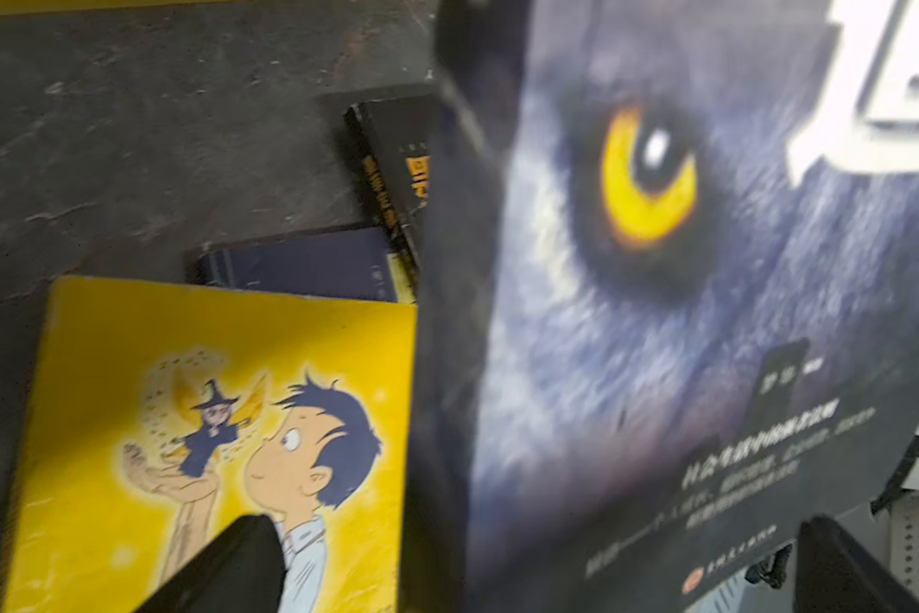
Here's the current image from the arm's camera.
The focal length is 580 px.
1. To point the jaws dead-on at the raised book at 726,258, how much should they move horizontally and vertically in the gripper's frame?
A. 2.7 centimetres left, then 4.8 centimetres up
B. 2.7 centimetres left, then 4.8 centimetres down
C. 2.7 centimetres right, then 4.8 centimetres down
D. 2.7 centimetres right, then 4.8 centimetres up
D
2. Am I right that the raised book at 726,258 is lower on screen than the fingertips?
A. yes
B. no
B
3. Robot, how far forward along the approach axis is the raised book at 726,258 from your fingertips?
0.7 centimetres
